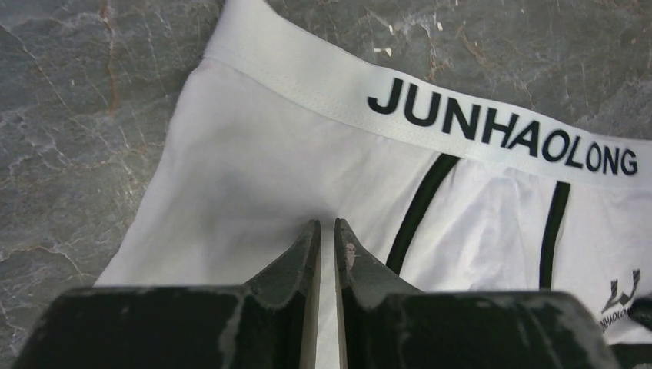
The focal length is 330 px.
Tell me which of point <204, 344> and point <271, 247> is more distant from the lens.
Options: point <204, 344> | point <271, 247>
point <271, 247>
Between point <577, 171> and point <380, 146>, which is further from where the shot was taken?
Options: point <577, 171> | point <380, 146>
point <577, 171>
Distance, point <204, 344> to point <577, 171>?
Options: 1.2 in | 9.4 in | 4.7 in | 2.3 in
9.4 in
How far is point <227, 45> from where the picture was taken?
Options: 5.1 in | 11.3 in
5.1 in
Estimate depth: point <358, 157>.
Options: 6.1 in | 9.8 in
6.1 in
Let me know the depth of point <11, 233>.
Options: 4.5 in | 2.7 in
4.5 in
